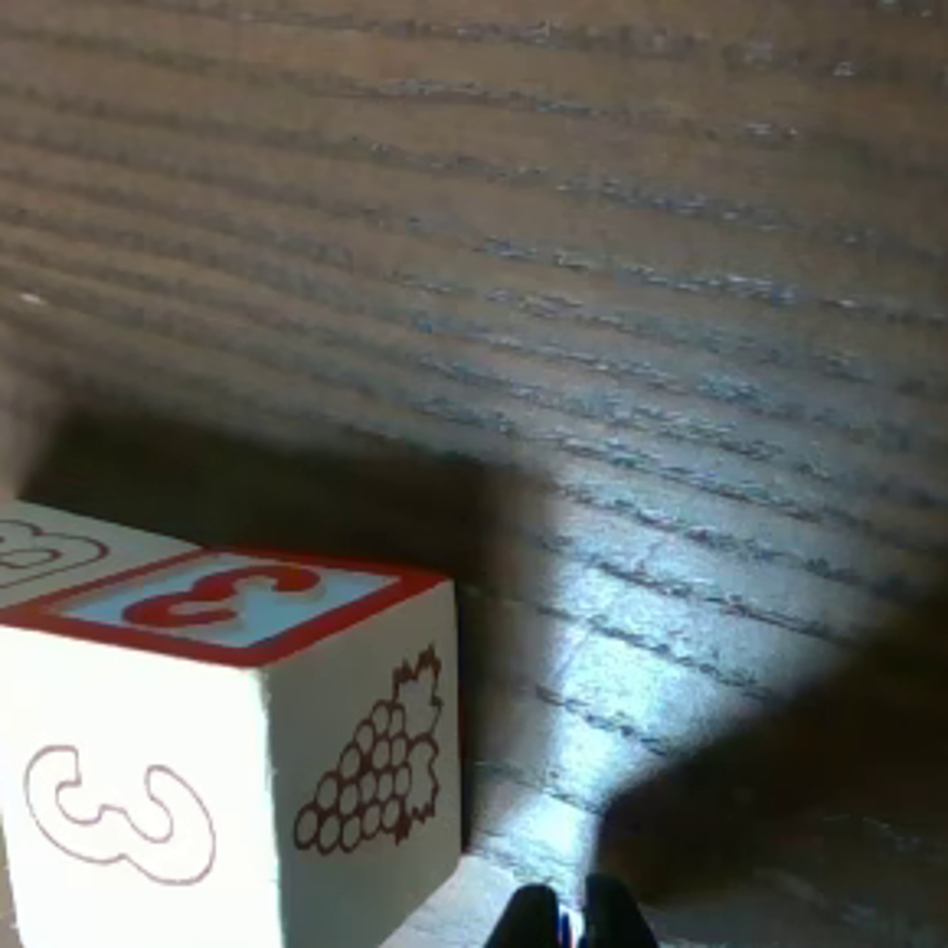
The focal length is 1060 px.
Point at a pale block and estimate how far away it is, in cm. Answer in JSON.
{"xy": [223, 688], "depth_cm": 7.6}
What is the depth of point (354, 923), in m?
0.09
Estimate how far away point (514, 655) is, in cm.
10.0
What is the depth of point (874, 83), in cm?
7.7
